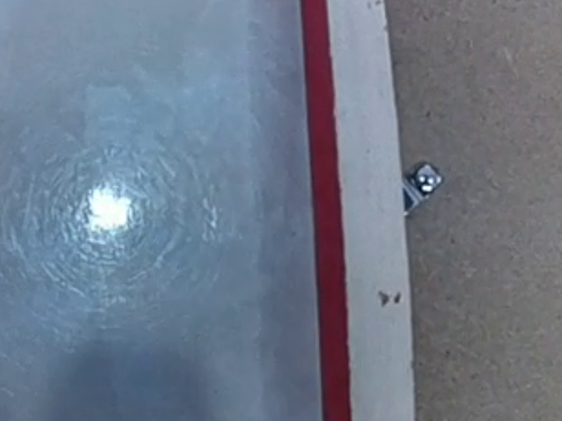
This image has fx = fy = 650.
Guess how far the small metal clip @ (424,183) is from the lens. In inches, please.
6.3
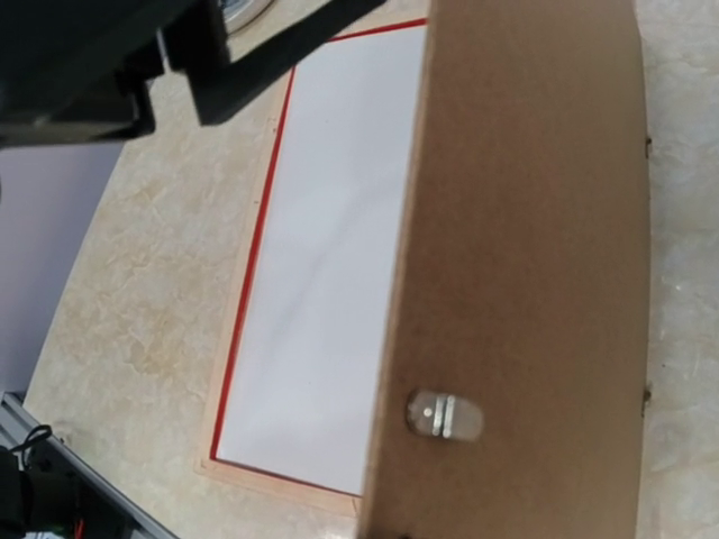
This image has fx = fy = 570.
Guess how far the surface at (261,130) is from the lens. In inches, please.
22.8
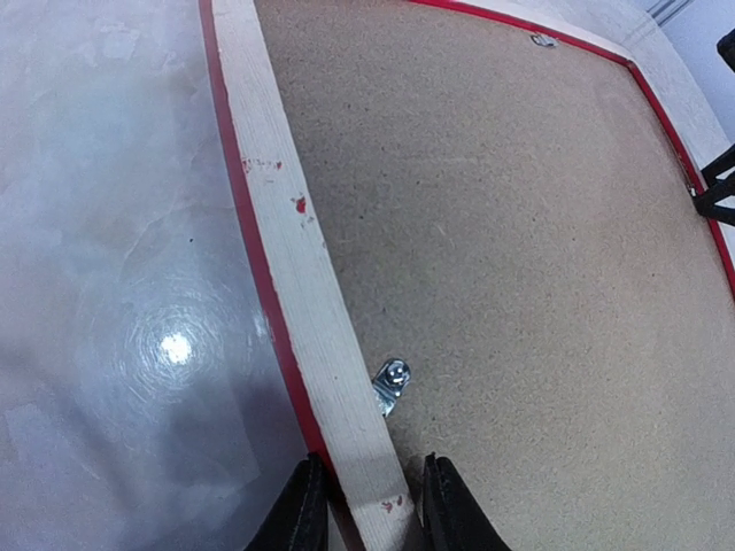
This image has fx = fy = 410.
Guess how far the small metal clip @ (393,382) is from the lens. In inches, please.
4.3
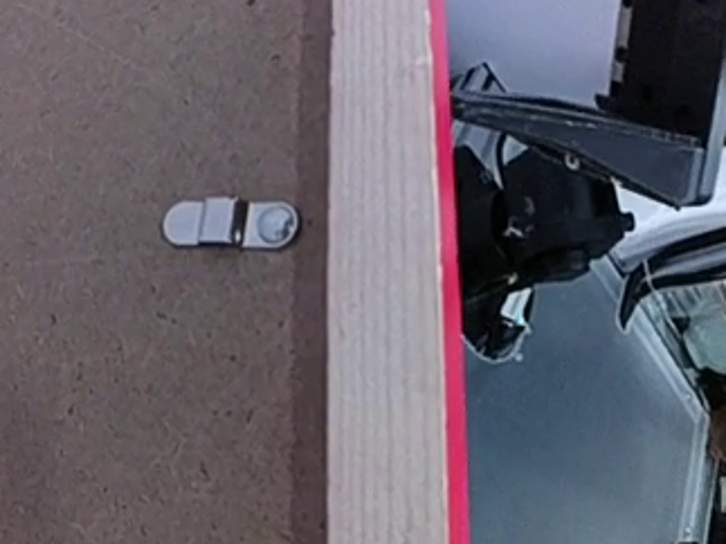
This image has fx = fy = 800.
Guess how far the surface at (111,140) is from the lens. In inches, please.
5.0
